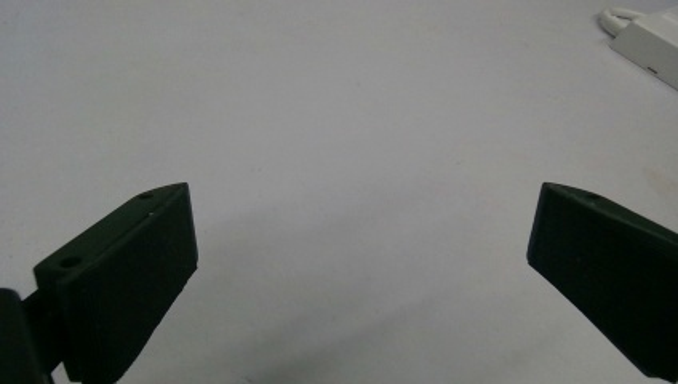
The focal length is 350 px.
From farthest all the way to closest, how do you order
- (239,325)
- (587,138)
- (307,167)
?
(587,138) > (307,167) > (239,325)

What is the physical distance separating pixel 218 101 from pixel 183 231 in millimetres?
127

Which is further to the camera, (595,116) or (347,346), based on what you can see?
(595,116)

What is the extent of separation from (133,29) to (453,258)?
0.234 meters

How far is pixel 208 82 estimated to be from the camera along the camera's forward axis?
0.658 feet

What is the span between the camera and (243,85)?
204mm

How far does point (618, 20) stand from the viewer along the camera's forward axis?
0.317 metres

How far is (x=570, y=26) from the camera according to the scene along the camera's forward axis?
31.9 cm

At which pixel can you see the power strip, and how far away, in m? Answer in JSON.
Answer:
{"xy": [651, 44], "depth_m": 0.282}

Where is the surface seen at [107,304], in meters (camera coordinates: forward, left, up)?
(0.060, 0.040, -0.020)

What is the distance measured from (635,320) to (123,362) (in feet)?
0.327

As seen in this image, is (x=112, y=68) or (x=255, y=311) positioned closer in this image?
(x=255, y=311)

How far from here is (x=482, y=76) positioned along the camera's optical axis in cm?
24.9

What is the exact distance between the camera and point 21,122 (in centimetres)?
16.5

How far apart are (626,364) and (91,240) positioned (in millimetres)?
193

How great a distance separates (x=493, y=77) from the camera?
250 mm

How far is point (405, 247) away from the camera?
15.8 centimetres

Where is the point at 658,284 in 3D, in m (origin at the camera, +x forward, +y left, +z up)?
(0.064, -0.059, -0.017)
